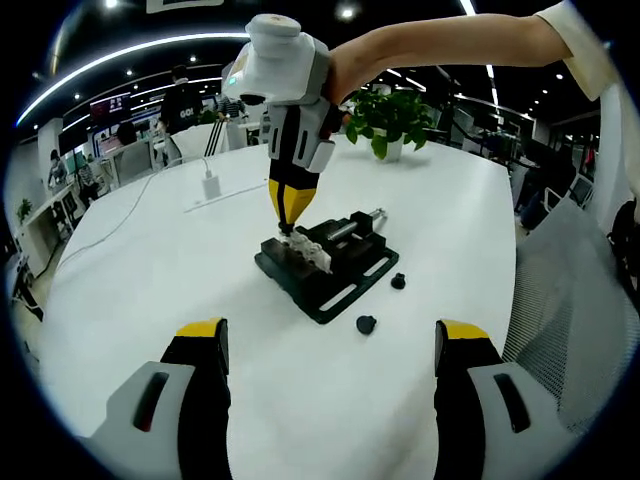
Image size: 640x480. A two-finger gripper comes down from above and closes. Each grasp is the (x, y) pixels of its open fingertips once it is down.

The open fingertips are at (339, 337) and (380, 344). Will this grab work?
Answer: No

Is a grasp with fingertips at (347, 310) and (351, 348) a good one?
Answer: No

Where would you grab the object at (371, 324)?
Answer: [[345, 321], [384, 332]]

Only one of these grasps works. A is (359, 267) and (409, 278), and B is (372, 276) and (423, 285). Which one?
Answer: B

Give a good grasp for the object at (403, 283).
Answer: [[395, 270], [399, 297]]

